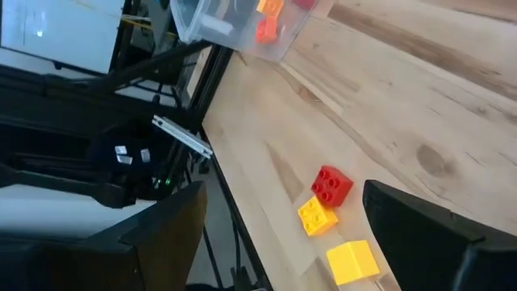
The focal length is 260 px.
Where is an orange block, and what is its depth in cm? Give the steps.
Position in the image: (266, 25)
Edge pixels: (266, 18), (266, 43)
Span in pixels = 43 - 18 = 25 px
Actual span: about 3.3 cm
Distance = focal length * actual span / span in pixels = 260 * 3.3 / 25 = 34.3 cm
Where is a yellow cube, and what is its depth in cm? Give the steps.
Position in the image: (352, 262)
Edge pixels: (331, 268), (373, 254)
Span in pixels = sqrt((373 - 331)^2 + (268 - 254)^2) = 44 px
Actual span: about 4.0 cm
Distance = focal length * actual span / span in pixels = 260 * 4.0 / 44 = 23.6 cm
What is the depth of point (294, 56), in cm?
38.6
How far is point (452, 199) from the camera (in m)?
0.201
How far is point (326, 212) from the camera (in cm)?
27.8
